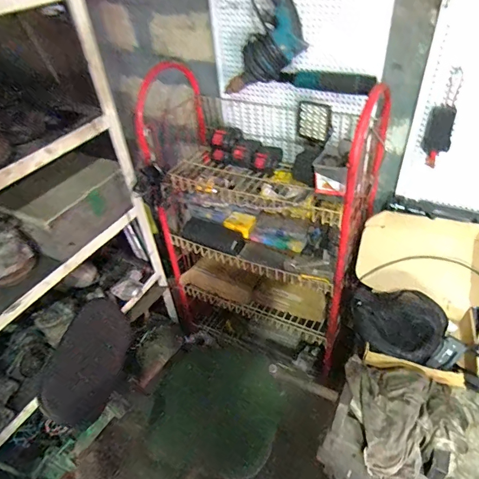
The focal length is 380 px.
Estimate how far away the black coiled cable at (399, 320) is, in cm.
101.4
